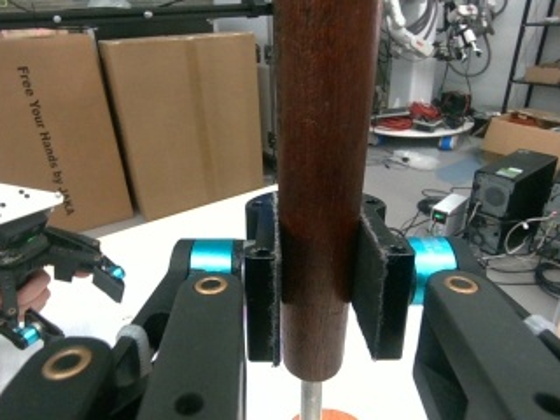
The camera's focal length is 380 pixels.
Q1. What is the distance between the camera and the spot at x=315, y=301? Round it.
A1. 0.1 metres

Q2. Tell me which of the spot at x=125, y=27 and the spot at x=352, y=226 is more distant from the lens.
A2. the spot at x=125, y=27

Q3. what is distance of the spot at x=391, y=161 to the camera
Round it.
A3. 2.7 metres

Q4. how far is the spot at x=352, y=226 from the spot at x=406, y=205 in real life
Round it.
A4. 2.2 metres

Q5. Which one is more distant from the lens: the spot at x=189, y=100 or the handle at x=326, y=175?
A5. the spot at x=189, y=100

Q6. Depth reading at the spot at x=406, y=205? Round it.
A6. 2.2 metres

